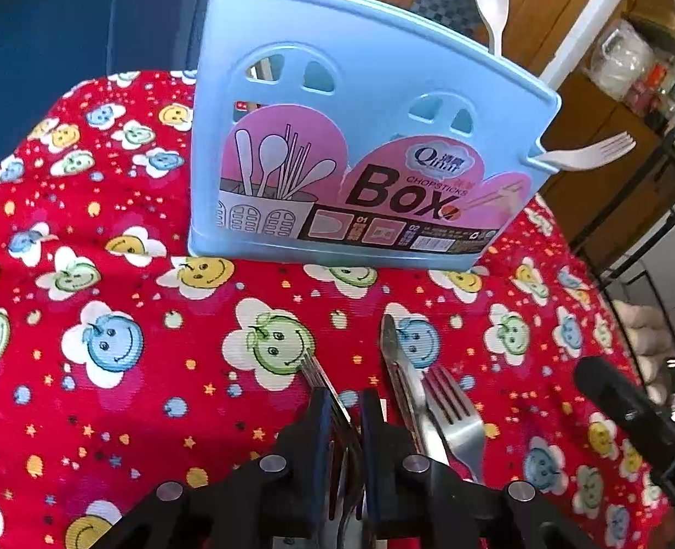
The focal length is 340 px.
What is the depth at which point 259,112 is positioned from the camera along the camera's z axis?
11.2 centimetres

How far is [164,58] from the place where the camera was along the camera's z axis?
2.244 ft

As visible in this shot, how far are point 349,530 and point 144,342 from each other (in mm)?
112

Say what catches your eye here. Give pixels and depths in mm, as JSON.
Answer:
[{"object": "knife", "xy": [399, 367], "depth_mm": 157}, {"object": "utensil box", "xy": [355, 153], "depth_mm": 130}, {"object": "tablecloth", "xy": [81, 373], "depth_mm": 106}]

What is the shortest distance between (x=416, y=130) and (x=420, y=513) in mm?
127

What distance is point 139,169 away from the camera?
0.655 ft

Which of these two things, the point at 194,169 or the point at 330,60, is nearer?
the point at 330,60

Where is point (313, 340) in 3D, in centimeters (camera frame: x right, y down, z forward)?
(-1.1, 2.9, 14.7)

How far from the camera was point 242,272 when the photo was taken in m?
0.157

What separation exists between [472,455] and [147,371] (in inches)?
6.05

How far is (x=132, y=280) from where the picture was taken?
0.484 ft

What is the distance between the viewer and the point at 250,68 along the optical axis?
9.8 centimetres

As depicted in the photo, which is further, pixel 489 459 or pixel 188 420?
pixel 489 459

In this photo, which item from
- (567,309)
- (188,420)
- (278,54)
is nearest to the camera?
(278,54)

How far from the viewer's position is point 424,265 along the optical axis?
201mm

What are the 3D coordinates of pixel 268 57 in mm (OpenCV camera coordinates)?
(-24, -74, 96)

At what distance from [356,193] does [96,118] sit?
10.24 inches

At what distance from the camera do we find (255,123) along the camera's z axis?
4.53 inches
